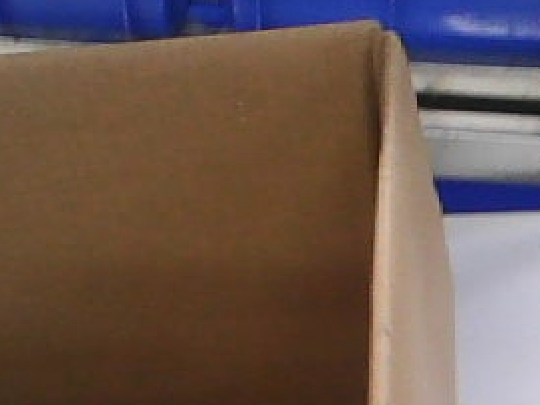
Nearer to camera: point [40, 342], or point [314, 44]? Point [314, 44].
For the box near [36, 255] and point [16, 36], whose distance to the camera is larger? Point [16, 36].
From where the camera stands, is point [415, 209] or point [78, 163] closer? Point [415, 209].
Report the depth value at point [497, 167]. 28.3 inches.
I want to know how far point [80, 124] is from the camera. 16.8 inches.
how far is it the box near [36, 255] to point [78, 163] 2.4 inches.
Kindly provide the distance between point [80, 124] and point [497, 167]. 15.1 inches.
